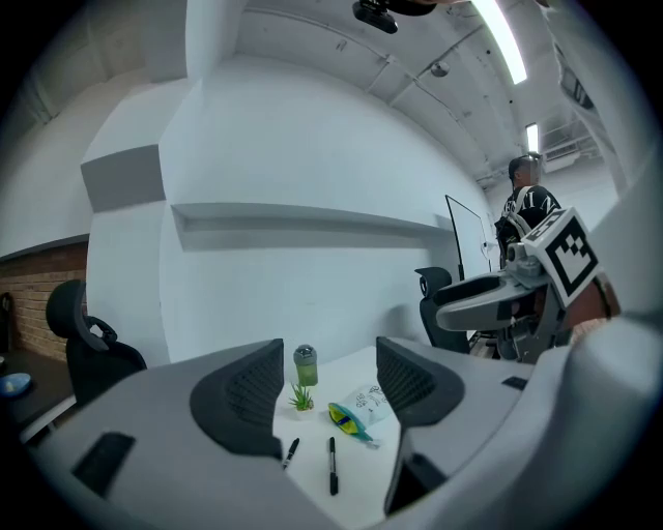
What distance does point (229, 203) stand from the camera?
0.520m

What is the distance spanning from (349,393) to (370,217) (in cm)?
84.6

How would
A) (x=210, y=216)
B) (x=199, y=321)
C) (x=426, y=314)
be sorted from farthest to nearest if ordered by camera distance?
1. (x=426, y=314)
2. (x=210, y=216)
3. (x=199, y=321)

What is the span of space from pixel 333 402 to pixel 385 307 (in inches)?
27.15

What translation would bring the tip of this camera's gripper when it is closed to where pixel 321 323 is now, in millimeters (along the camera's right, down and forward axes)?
(-53, 258, 664)

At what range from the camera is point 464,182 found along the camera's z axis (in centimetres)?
205.9

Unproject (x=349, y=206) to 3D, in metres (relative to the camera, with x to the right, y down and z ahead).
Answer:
(0.097, -0.286, 0.759)

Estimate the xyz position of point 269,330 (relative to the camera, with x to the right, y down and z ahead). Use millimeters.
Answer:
(-278, 312, 661)

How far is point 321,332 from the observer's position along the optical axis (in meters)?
0.766

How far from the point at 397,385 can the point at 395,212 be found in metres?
1.006

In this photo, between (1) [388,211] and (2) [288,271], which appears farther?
(1) [388,211]

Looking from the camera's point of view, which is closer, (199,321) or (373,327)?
(199,321)

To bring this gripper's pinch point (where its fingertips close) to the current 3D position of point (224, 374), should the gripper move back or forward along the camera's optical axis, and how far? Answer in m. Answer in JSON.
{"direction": "back", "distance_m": 0.062}

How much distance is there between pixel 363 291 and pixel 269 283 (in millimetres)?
528

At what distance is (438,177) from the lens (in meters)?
1.443

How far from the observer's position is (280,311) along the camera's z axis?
0.695 meters

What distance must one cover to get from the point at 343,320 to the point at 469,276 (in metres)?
1.117

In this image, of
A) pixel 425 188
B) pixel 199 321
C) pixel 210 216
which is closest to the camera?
pixel 199 321

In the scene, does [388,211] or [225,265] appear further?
[388,211]

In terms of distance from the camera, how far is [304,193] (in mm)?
660

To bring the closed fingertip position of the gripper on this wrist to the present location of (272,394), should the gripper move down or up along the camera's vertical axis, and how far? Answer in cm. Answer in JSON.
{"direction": "down", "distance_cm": 2.4}

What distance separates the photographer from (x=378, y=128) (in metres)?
1.072

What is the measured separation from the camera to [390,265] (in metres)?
1.041

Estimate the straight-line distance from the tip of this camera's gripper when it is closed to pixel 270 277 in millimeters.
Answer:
655

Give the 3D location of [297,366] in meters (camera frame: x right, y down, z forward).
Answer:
(-0.118, 0.378, 0.501)

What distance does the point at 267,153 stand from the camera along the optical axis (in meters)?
0.611

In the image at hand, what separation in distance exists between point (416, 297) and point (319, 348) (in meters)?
0.853
